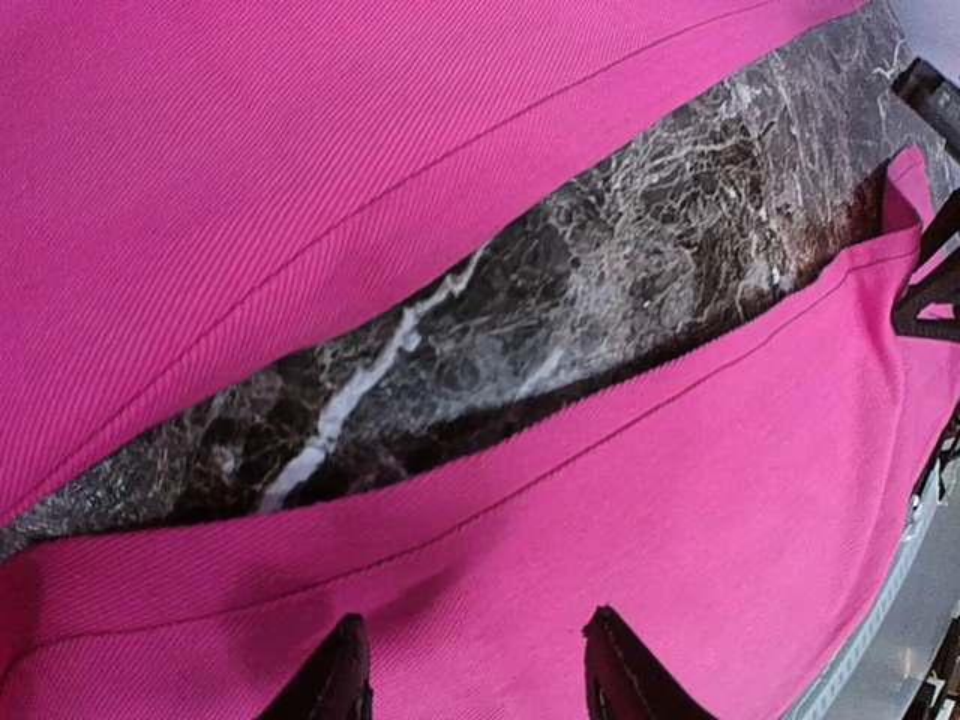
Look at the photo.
Along the gripper's pointing direction, the magenta-pink garment at pixel (722, 495) lies ahead of the fingertips by 65 mm.
The lateral move that lines the hand up with the magenta-pink garment at pixel (722, 495) is 86 mm to the right.
